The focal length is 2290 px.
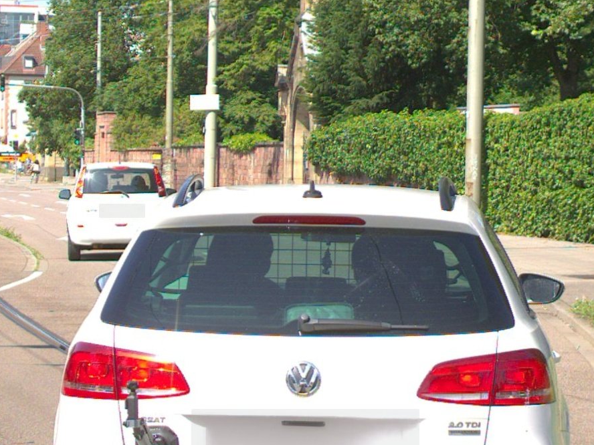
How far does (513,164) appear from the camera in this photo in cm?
4398

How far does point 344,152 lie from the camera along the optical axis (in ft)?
204

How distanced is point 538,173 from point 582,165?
308cm

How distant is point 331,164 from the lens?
6180 centimetres

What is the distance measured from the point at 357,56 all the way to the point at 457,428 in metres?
52.4

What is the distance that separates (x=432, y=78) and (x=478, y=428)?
2119 inches

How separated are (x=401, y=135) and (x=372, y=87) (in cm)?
704

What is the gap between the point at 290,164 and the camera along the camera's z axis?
6944 centimetres

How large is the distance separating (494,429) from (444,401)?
0.17m

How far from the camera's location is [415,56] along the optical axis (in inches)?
2279

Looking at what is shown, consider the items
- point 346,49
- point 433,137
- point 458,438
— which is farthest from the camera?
point 346,49

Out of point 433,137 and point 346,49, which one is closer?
point 433,137

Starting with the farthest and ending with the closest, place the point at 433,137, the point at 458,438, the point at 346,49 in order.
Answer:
the point at 346,49 → the point at 433,137 → the point at 458,438

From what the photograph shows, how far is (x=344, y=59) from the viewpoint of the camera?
204 ft

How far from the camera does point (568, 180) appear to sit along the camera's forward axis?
4174 centimetres

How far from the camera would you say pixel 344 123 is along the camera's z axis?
208ft

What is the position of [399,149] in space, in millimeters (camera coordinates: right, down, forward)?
(2395, -1693, 53410)

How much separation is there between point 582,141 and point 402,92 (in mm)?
20529

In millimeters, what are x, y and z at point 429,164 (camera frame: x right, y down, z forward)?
(2931, -1292, 50873)

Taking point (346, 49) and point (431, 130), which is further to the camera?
point (346, 49)

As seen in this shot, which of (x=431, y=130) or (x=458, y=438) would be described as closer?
(x=458, y=438)

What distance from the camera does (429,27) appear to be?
55.8 metres

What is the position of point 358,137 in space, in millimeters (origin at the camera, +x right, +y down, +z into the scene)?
(1634, -2206, 60277)
